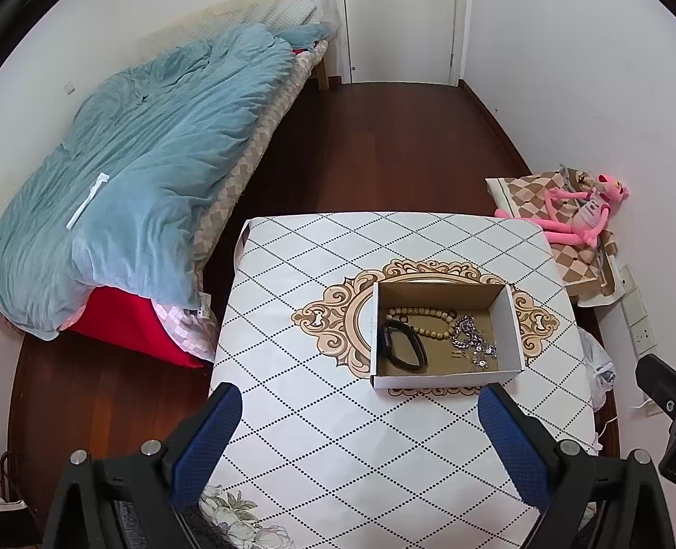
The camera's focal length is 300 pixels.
Could you estimate how much farther pixel (x=581, y=295) is from the camera than pixel (x=396, y=458)?
A: 16.9cm
B: 46.5cm
C: 33.2cm
D: 23.7cm
-> C: 33.2cm
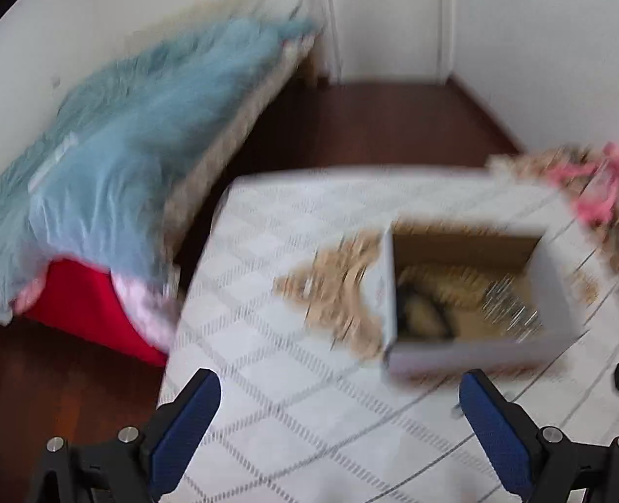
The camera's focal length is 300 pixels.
Could you estimate how much farther pixel (x=515, y=105) is from the camera than pixel (x=328, y=427)?
A: 85.9cm
B: 55.7cm
-> A: 85.9cm
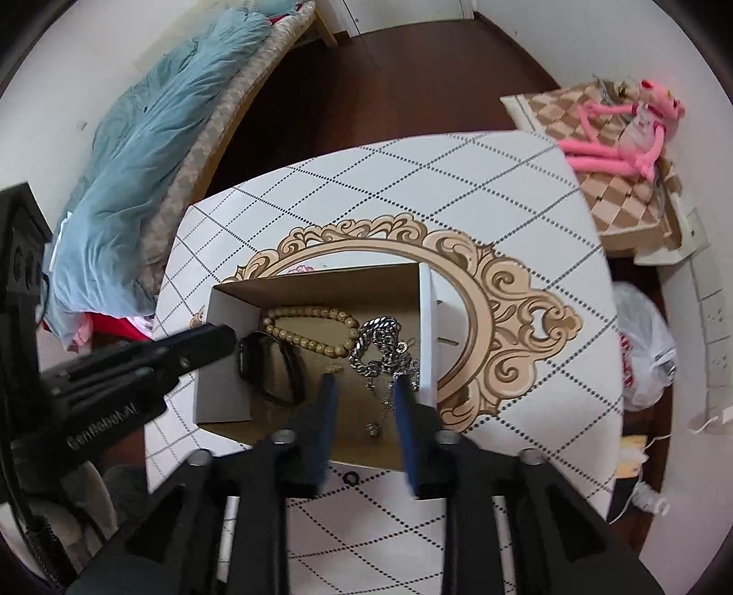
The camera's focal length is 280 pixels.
Could you estimate how much farther pixel (x=269, y=133) is from the camera than pixel (x=545, y=434)?
A: 54.2cm
B: 98.7cm
-> B: 98.7cm
